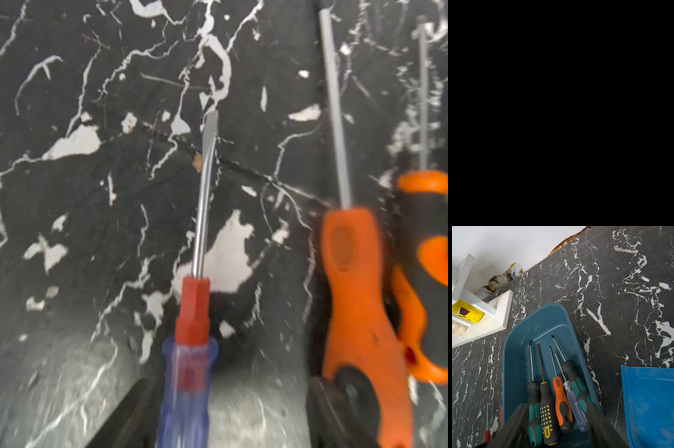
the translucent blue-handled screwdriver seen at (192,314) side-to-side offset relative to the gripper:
0.017 meters left.
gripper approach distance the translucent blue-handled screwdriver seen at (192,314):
0.026 meters.
